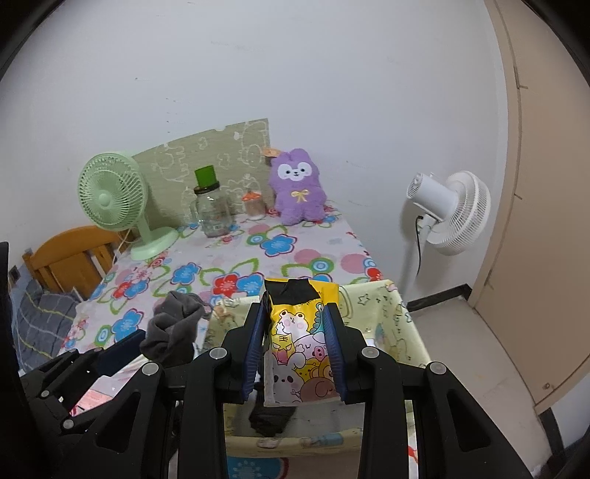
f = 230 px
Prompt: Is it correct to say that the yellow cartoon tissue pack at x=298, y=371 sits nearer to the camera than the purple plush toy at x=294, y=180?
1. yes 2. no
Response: 1. yes

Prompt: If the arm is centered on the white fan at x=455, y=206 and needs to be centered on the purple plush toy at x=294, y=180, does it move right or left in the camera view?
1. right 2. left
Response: 2. left

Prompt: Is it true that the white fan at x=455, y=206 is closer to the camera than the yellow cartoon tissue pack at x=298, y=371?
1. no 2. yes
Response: 1. no

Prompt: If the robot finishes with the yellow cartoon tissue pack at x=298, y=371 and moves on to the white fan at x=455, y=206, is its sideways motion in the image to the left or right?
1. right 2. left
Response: 1. right

